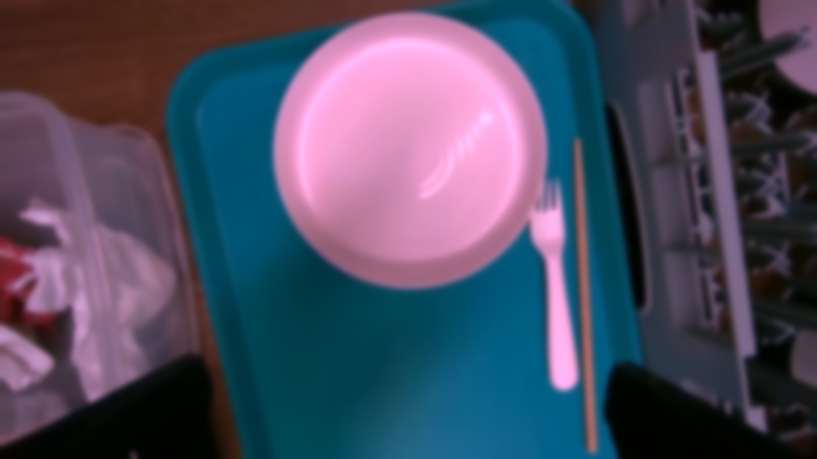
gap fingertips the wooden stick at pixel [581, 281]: 24.9 centimeters
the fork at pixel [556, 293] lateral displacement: Right 10.7 centimeters
